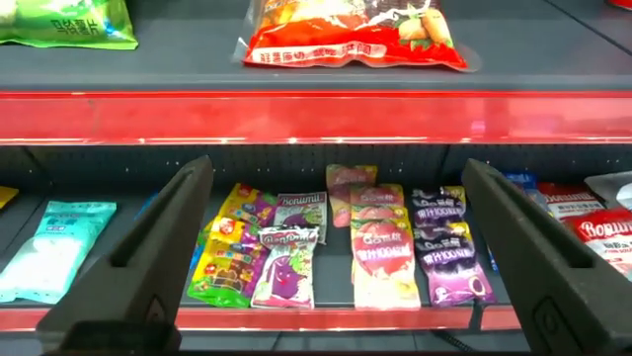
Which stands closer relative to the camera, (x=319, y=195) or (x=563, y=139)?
(x=563, y=139)

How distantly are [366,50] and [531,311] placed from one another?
0.728 feet

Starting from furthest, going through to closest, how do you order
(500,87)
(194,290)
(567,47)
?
1. (194,290)
2. (567,47)
3. (500,87)

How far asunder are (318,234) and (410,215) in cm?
20.0

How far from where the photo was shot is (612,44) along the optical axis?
0.310 m

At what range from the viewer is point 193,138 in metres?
0.256

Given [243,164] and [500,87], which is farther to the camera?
[243,164]

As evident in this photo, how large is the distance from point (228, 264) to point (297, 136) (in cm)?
40.9

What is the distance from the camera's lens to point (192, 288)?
0.548 m

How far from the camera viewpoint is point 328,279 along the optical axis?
0.589 meters

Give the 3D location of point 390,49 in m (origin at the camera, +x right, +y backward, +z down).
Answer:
(0.060, -0.258, -0.107)

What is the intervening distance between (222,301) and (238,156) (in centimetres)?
29.9

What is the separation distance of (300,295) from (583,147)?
677mm

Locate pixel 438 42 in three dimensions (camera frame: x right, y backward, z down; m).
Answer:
(0.098, -0.255, -0.112)

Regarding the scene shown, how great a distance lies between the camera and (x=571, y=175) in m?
0.749

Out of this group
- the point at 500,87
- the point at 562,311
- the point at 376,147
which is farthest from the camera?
the point at 376,147

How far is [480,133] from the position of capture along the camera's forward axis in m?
0.252

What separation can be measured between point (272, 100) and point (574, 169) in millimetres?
799

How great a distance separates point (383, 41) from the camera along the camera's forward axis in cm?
25.6

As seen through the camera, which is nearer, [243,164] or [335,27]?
[335,27]

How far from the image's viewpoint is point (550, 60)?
0.280 metres

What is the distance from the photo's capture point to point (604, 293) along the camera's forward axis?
7.2cm

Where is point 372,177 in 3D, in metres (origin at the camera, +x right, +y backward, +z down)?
(0.130, -0.728, -0.014)
